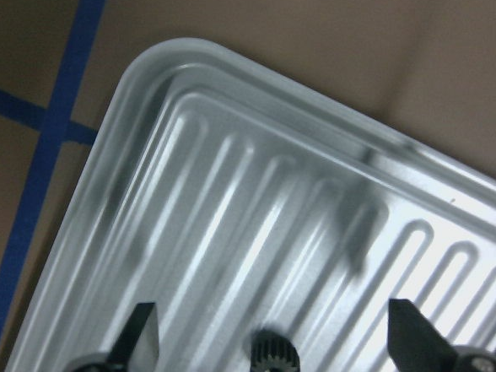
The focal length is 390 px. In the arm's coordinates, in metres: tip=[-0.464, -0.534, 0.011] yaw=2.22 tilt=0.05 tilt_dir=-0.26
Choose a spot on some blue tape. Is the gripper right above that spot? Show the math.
Blue tape: pixel (55, 126)
Where the gripper would land: (269, 301)
Offset right in the image ≈ -0.088 m
Offset up in the image ≈ 0.077 m
Image right, in the arm's axes = (cos(yaw), sin(yaw)) = (cos(2.22), sin(2.22)) = (-0.605, 0.797)
Image up, in the arm's axes = (-sin(yaw), cos(yaw)) = (-0.797, -0.605)
Move = offset right · image right + offset up · image up = -0.088 · (-0.605, 0.797) + 0.077 · (-0.797, -0.605) = (-0.008, -0.117) m
Target = tip + move = (-0.464, -0.534) + (-0.008, -0.117) = (-0.472, -0.651) m
Length of the move = √((-0.008)² + (-0.117)²) = 0.117 m
Lined up (within 0.02 m)? 0.117 ≥ 0.02, so no
